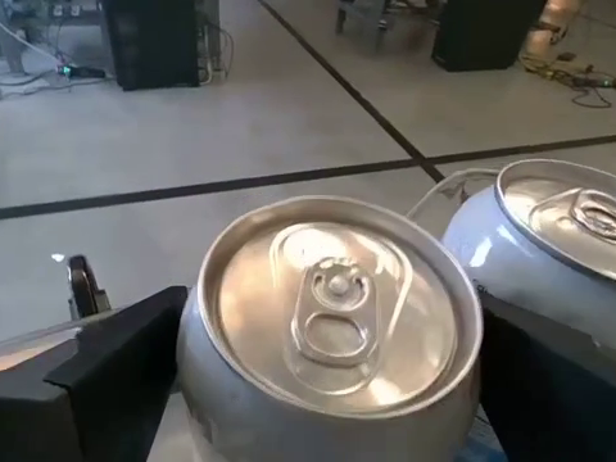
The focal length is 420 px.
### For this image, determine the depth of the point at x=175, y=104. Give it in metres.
2.407 metres

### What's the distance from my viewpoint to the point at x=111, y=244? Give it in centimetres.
151.6 centimetres

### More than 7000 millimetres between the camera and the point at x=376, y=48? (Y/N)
N

